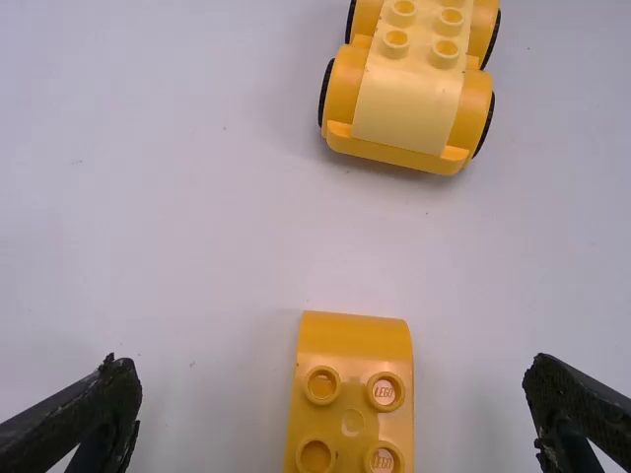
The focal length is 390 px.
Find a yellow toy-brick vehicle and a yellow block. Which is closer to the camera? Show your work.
Yellow toy-brick vehicle: pixel (408, 98), depth ≈ 12.1 cm
Yellow block: pixel (351, 413), depth ≈ 9.3 cm
Compare the depths: 9.3 < 12.1
Answer: yellow block
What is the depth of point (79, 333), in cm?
12.3
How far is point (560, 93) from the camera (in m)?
0.174
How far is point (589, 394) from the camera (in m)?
0.073
